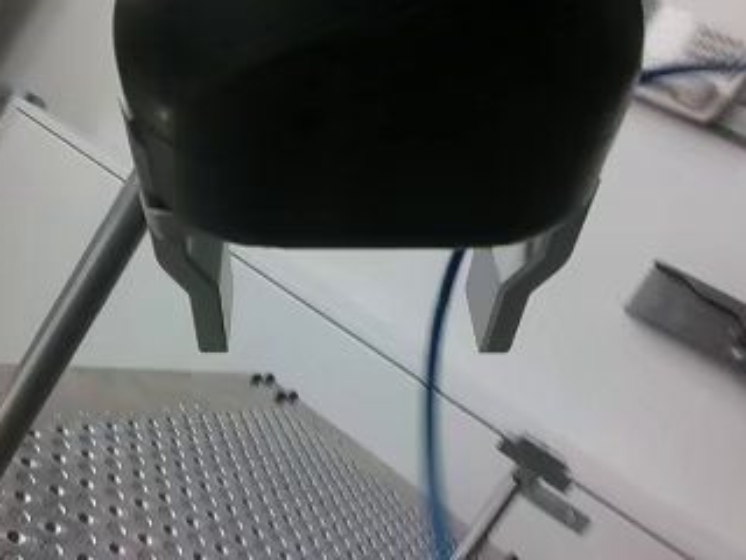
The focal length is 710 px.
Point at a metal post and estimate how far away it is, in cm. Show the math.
Pixel: (78, 304)
Opposite edges: (19, 364), (55, 385)
Span in the image = √((55 − 19)² + (385 − 364)²) = 42 px
Physical span ≈ 1.2 cm
Depth = focal length × physical span ÷ span in the image = 710 × 1.2 ÷ 42 = 20.3 cm
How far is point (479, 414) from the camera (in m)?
1.076
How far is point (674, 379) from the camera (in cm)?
117.9
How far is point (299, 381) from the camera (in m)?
1.180
